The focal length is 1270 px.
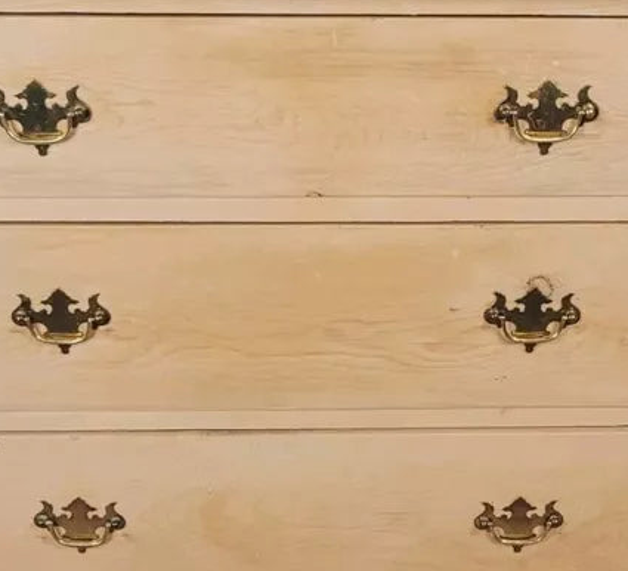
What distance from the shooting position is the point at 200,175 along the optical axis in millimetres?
1374

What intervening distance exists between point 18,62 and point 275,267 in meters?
0.35

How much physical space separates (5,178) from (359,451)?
529 mm

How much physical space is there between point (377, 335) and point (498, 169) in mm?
242

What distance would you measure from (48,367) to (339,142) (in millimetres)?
440

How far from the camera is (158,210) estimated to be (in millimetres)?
1394

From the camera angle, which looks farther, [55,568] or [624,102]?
[55,568]

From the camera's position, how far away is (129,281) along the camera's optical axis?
4.72 feet

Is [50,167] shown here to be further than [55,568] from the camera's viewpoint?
No

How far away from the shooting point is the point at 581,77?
1.32 metres

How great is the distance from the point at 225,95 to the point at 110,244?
220 millimetres

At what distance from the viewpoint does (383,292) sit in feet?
4.72

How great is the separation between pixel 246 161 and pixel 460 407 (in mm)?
401

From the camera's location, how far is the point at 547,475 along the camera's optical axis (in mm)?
1557

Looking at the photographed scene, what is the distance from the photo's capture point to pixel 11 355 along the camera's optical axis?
1.48 m

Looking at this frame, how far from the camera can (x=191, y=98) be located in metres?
1.33

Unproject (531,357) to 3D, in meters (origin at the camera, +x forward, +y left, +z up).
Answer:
(1.48, -0.25, -0.08)

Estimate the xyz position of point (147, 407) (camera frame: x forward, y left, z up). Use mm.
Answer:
(1520, 198, -145)

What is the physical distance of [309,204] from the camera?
139cm

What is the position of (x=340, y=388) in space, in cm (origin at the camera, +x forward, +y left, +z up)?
(150, -3, -12)

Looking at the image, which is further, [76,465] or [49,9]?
[76,465]
